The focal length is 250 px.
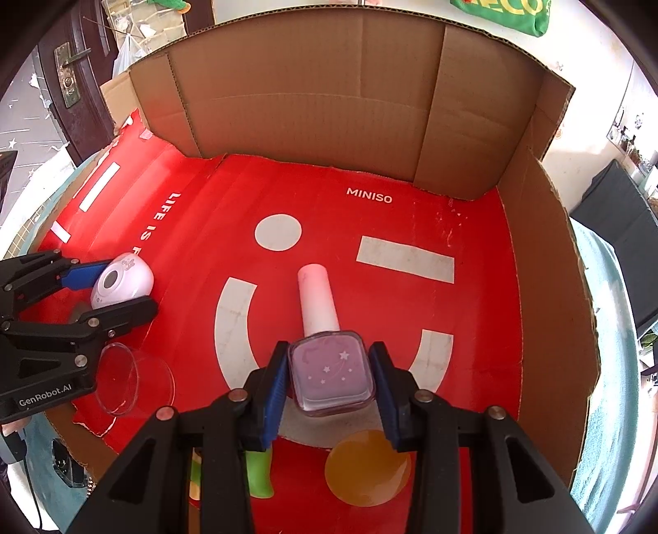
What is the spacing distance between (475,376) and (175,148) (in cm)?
32.8

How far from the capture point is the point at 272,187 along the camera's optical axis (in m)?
0.186

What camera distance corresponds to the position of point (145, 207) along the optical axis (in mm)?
184

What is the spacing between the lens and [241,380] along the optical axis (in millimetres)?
119

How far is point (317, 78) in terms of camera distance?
0.129 metres

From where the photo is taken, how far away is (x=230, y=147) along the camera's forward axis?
20.0 centimetres

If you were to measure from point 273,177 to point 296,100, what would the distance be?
2.67 inches

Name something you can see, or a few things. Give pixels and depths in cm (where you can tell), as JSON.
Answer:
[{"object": "nail polish bottle", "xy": [329, 374], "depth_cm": 9.7}, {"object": "orange disc", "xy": [366, 468], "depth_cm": 8.5}, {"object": "clear round lid", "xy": [123, 380]}]

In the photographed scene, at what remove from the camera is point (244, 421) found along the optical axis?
68 millimetres

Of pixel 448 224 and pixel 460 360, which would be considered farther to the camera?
pixel 448 224

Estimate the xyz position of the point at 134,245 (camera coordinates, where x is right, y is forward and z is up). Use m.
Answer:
(-0.166, 0.165, 0.034)

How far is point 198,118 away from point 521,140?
26.6cm

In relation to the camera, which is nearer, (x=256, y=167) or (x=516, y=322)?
(x=516, y=322)

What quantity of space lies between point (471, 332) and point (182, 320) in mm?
172

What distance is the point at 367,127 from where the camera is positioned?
0.155m

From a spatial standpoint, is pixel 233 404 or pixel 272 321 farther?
pixel 272 321

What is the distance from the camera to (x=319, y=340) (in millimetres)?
107

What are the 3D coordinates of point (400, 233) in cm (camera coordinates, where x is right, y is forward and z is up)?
(4.8, 16.6, 3.5)
